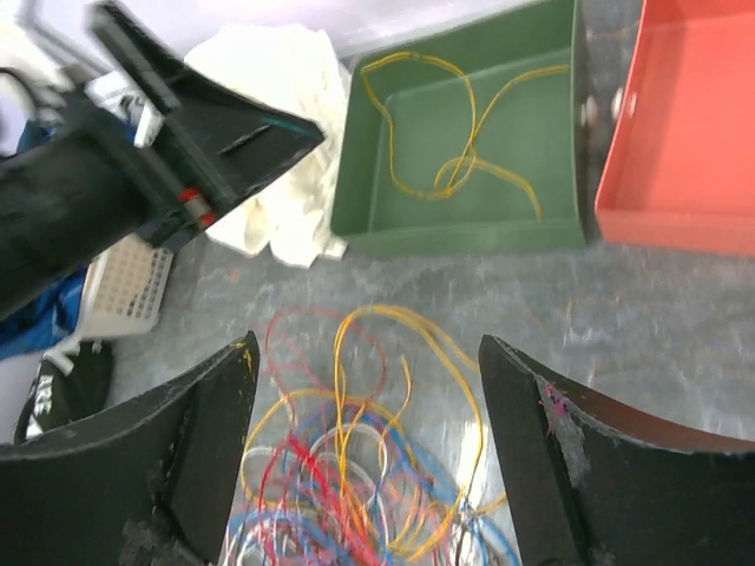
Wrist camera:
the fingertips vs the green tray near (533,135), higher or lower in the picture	lower
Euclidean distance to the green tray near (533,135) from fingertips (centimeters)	30.5
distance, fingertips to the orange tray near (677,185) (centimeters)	28.5
